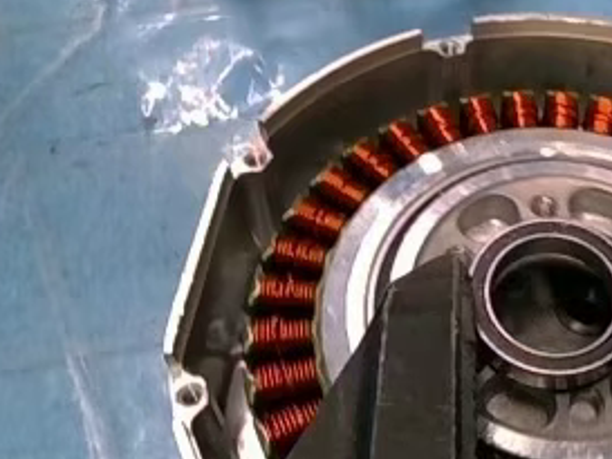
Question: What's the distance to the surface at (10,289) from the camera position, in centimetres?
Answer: Roughly 15.5 cm.

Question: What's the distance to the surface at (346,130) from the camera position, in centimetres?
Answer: Roughly 12.7 cm.

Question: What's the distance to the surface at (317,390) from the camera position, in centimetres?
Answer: Roughly 10.6 cm.

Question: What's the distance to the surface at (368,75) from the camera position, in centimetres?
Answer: Roughly 12.5 cm.

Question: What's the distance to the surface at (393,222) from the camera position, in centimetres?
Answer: Roughly 11.4 cm.

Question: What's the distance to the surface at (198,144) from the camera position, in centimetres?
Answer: Roughly 16.6 cm.

